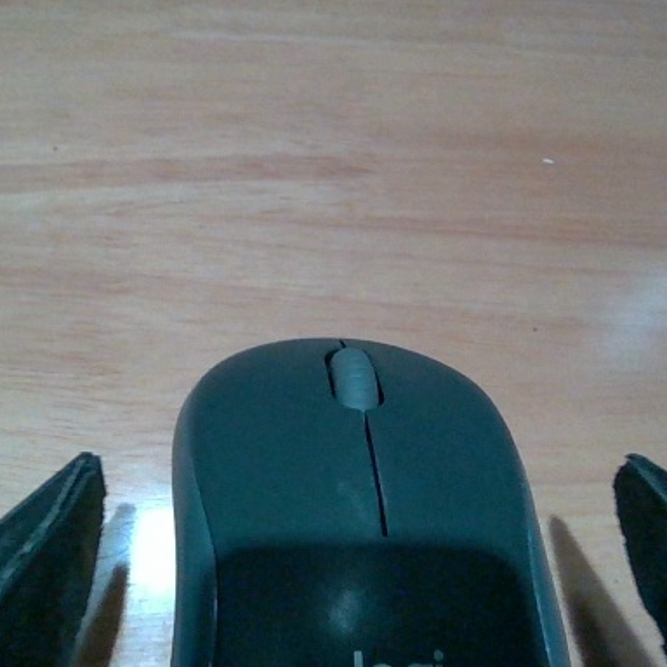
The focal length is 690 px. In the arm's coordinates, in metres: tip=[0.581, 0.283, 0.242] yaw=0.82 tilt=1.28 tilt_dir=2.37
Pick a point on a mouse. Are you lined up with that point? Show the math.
Mouse: pixel (363, 582)
Going straight down, the gripper lands at: (351, 481)
Offset right in the image ~ 0.001 m
Offset up in the image ~ -0.016 m
Image right, in the arm's axes = (cos(yaw), sin(yaw)) = (cos(0.82), sin(0.82)) = (0.682, 0.731)
Image up, in the arm's axes = (-sin(yaw), cos(yaw)) = (-0.731, 0.682)
Move = offset right * image right + offset up * image up = 0.001 * (0.682, 0.731) + (-0.016) * (-0.731, 0.682) = (0.012, -0.010) m
Target = tip + move = (0.581, 0.283) + (0.012, -0.010) = (0.593, 0.273) m
Distance to move = sqrt(0.012**2 + (-0.010)**2) = 0.016 m
Lined up (within 0.02 m)? 0.016 < 0.02, so yes
